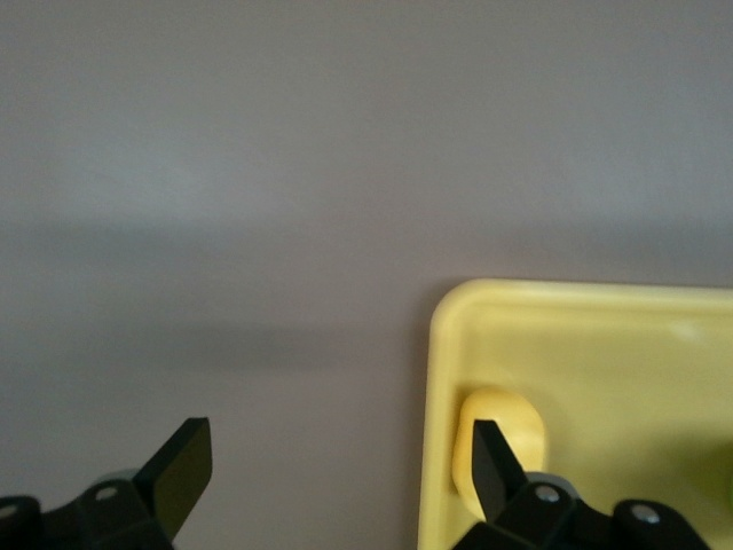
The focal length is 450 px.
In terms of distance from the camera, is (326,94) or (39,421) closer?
(326,94)

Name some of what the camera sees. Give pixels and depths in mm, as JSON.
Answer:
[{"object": "potato", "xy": [521, 426], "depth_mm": 294}]

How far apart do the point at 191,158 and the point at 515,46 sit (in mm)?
240

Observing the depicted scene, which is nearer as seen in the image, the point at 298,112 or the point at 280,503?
the point at 298,112

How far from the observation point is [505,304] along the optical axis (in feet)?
1.05

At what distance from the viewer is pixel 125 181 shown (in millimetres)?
334

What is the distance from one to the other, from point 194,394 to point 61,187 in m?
0.19

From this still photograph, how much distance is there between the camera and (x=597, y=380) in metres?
0.32

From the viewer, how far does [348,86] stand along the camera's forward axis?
0.31 m

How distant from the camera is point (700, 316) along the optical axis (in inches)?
12.11

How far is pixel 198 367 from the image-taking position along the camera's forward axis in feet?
1.15

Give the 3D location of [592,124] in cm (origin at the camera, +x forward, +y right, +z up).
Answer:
(29.4, 14.9, 10.4)

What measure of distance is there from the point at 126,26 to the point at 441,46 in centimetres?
22.7

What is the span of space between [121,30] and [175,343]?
234 millimetres

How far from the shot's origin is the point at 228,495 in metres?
0.36

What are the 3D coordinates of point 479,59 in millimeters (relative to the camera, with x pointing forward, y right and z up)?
(296, 73, 148)

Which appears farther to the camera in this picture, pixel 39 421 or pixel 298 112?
pixel 39 421

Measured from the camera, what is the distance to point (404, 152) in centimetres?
31.0
